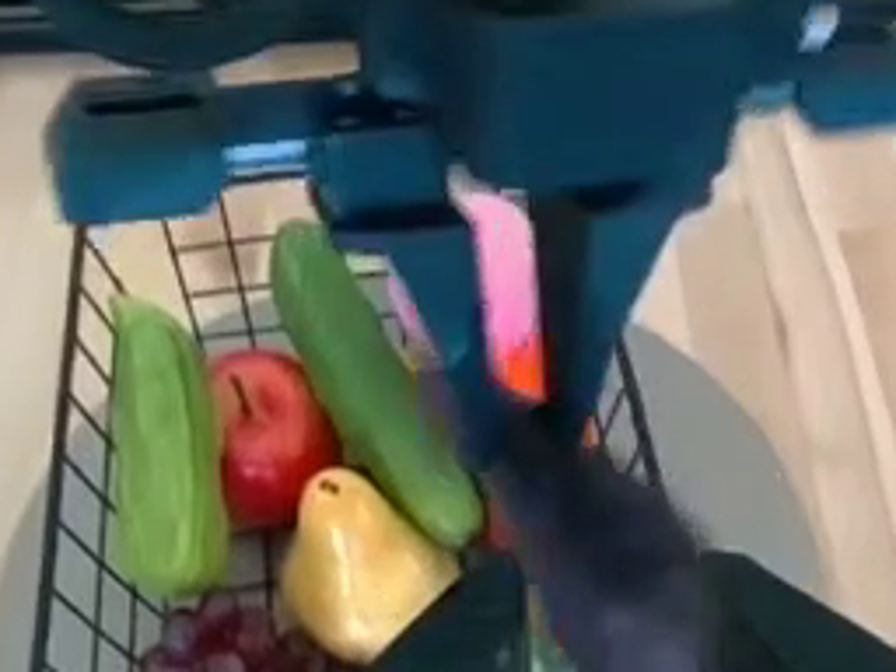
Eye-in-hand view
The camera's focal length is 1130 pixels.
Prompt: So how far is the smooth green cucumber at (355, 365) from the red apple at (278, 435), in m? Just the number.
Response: 0.048

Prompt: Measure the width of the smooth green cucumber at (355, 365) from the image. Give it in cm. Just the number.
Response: 3.8

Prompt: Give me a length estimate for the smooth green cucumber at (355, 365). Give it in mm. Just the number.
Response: 158

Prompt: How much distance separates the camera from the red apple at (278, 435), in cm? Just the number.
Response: 49.5

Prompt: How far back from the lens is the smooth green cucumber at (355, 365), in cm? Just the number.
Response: 48.3

